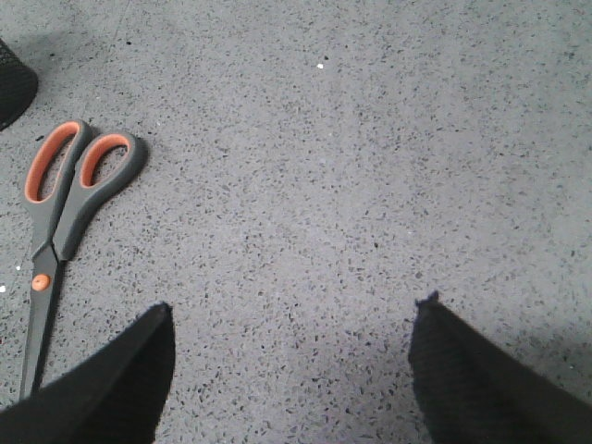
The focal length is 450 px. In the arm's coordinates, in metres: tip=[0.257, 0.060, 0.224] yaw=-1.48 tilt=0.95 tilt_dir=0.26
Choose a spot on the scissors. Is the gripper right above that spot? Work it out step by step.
Scissors: at (62, 215)
Spot straight below the gripper: (360, 408)
Offset right in the image ≈ -0.173 m
Offset up in the image ≈ 0.121 m
Image right, in the arm's axes = (cos(yaw), sin(yaw)) = (cos(-1.48), sin(-1.48)) = (0.091, -0.996)
Image up, in the arm's axes = (-sin(yaw), cos(yaw)) = (0.996, 0.091)
Move = offset right * image right + offset up * image up = -0.173 * (0.091, -0.996) + 0.121 * (0.996, 0.091) = (0.105, 0.183) m
Target = tip + move = (0.257, 0.060) + (0.105, 0.183) = (0.362, 0.243) m
Length of the move = sqrt(0.105^2 + 0.183^2) = 0.211 m
Lined up (within 0.02 m)? 0.211 >= 0.02, so no
